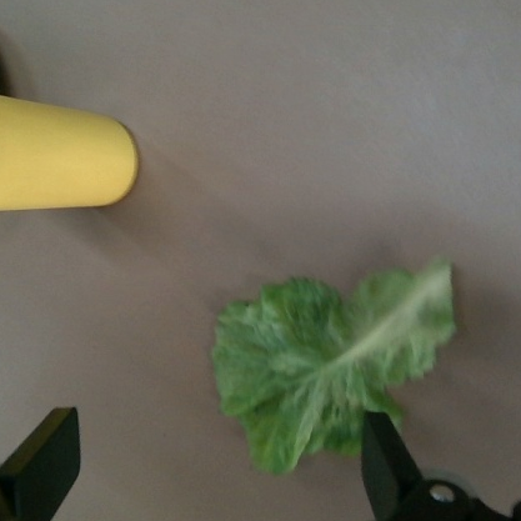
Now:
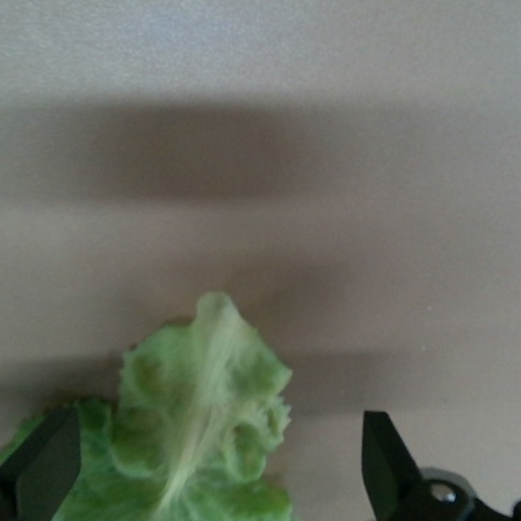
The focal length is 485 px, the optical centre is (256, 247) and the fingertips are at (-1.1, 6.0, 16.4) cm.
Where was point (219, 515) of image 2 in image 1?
[359, 392]
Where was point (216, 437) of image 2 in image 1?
[389, 341]
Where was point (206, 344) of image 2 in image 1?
[421, 281]
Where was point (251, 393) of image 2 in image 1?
[427, 327]
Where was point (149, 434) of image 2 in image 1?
[353, 320]
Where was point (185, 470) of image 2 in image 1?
[361, 349]
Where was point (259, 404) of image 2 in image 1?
[423, 340]
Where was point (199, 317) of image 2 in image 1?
[423, 269]
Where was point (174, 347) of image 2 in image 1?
[398, 281]
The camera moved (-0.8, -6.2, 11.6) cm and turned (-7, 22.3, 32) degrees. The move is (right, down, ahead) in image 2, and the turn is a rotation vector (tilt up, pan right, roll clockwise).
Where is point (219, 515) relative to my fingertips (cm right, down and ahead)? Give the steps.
In image 1: (359, 392)
Lens distortion: small
Corrected for the turn = (359, 392) rotated by (7, -22.3, -32) degrees = (219, 307)
Disparity in y = 307 - 515 = -208 px
Pixels from centre = 307 - 247 = 60 px
Depth = (focal length × move down - pixels from centre × move ahead) / disparity = (485 × (-6.2) - 60 × 11.6) / (-208) = (-3007 - 696) / (-208) = -3703 / (-208) = 17.8 cm
Right of the camera = (x - centre x) × depth / focal length = (219 - 256) × 17.8 / 485 = -1.4 cm
Down from the camera = (y - centre y) × depth / focal length = (515 - 247) × 17.8 / 485 = 9.8 cm
Offset = (right, down, depth) - fingertips = (-1.4, 9.8, 17.8) - (-1.1, 6.0, 16.4) = (-0.3, 3.8, 1.4) cm
Would the fingertips close on that exact spot? no
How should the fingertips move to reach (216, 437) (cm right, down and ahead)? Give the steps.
In image 1: (389, 341)
Lens distortion: small
Corrected for the turn = (389, 341) rotated by (7, -22.3, -32) degrees = (218, 251)
Disparity in y = 251 - 437 = -186 px
Pixels from centre = 251 - 247 = 4 px
Depth = (focal length × move down - pixels from centre × move ahead) / disparity = (485 × (-6.2) - 4 × 11.6) / (-186) = (-3007 - 46.4) / (-186) = -3053.4 / (-186) = 16.4 cm
Right of the camera = (x - centre x) × depth / focal length = (216 - 256) × 16.4 / 485 = -1.4 cm
Down from the camera = (y - centre y) × depth / focal length = (437 - 247) × 16.4 / 485 = 6.4 cm
Offset = (right, down, depth) - fingertips = (-1.4, 6.4, 16.4) - (-1.1, 6.0, 16.4) = (-0.3, 0.4, 0.0) cm
Would the fingertips close on that exact spot? yes
